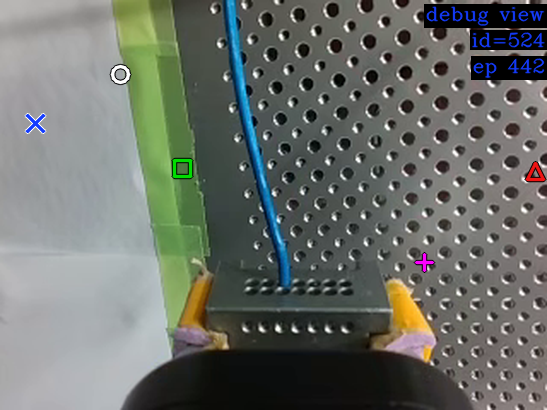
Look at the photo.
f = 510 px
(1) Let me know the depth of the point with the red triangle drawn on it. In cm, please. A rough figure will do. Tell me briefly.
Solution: It's roughly 31 cm from the lens.
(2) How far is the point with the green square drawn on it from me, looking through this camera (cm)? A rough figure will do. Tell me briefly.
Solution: I'd say 37 cm.
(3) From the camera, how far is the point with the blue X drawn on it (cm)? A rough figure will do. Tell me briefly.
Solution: The depth is 39 cm.
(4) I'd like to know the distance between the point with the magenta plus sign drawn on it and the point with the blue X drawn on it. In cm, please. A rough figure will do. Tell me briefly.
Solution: Straight line: 30 cm.
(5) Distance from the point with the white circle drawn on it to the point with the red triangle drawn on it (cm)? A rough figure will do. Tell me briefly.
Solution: I get 27 cm.
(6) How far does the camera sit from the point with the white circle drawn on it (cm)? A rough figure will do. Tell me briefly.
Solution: It's roughly 35 cm from the lens.
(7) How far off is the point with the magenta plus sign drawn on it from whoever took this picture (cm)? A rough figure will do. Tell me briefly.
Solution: Depth: 35 cm.
